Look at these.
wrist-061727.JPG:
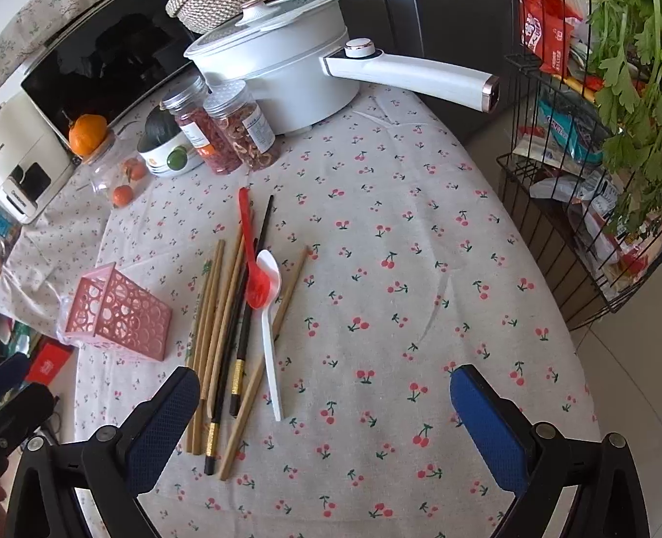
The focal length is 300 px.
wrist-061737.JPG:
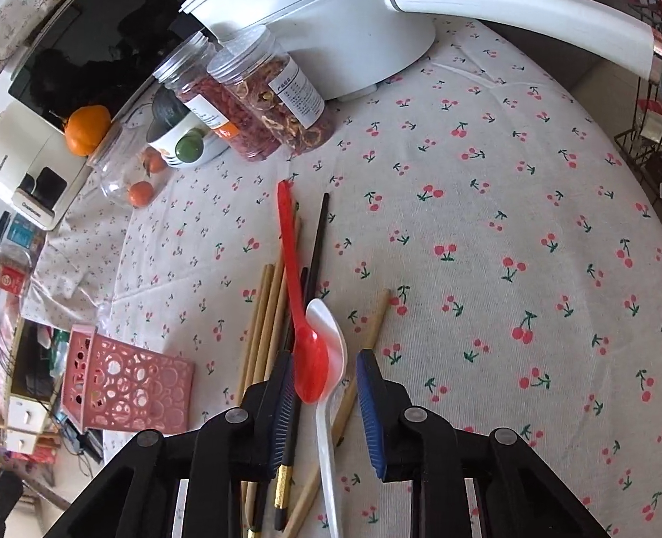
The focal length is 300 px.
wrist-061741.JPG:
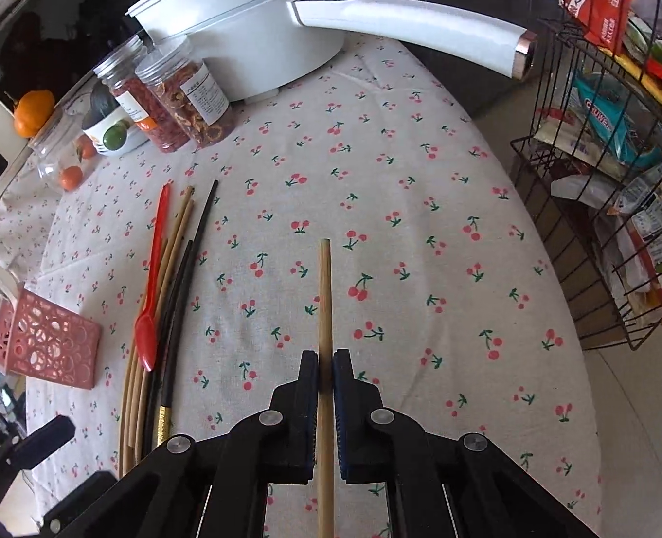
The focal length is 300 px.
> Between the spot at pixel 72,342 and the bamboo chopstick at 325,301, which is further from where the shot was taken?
The spot at pixel 72,342 sits farther back.
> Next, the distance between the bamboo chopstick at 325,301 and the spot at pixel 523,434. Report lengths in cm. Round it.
That's roughly 13 cm.
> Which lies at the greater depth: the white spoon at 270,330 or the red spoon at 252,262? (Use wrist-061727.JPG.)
The red spoon is further.
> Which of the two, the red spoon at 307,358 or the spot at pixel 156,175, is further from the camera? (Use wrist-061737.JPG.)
The spot at pixel 156,175 is further away.
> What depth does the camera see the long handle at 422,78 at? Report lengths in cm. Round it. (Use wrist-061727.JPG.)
I'd say 25 cm.
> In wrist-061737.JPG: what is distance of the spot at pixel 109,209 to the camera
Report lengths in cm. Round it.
It's about 51 cm away.
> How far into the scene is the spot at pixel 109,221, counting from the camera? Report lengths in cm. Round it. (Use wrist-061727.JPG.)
I'd say 45 cm.
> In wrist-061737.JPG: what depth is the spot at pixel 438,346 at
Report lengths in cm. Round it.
15 cm, roughly.
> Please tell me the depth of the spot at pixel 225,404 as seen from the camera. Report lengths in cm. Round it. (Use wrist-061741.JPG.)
Its depth is about 17 cm.
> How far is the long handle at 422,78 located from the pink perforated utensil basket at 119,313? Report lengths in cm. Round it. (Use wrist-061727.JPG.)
The distance is about 38 cm.
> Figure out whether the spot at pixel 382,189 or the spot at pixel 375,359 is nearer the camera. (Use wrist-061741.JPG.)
The spot at pixel 375,359 is closer.
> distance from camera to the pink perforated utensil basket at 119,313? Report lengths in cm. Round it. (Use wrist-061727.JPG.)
Close to 23 cm.
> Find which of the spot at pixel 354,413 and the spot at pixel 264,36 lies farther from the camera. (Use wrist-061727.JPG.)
The more distant is the spot at pixel 264,36.
